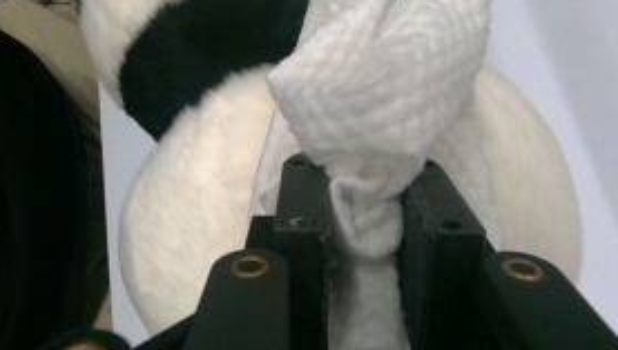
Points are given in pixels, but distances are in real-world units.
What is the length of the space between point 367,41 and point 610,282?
0.192 meters

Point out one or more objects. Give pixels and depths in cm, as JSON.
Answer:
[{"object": "bunched wet wipe", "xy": [384, 96], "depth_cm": 8.4}]

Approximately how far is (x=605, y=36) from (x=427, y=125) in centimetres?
23.4

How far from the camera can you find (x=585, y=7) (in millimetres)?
267

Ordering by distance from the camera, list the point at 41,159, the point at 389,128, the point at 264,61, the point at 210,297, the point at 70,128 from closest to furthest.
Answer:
the point at 210,297, the point at 389,128, the point at 264,61, the point at 41,159, the point at 70,128

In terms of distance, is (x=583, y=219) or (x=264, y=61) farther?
(x=583, y=219)

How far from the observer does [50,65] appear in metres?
0.350

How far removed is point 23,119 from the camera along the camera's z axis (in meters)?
0.304

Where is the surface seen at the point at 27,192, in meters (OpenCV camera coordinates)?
(-0.168, 0.010, 0.289)

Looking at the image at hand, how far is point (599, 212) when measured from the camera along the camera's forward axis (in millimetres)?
226

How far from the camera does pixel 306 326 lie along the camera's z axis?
78mm

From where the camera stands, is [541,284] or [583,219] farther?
[583,219]

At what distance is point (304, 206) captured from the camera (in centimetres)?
8.1

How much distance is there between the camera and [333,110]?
8.6 centimetres

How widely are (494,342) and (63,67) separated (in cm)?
36.5

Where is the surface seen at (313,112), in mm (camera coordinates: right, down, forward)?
(1, -11, 87)

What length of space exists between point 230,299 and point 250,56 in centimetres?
8.7

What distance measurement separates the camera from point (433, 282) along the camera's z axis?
0.075m
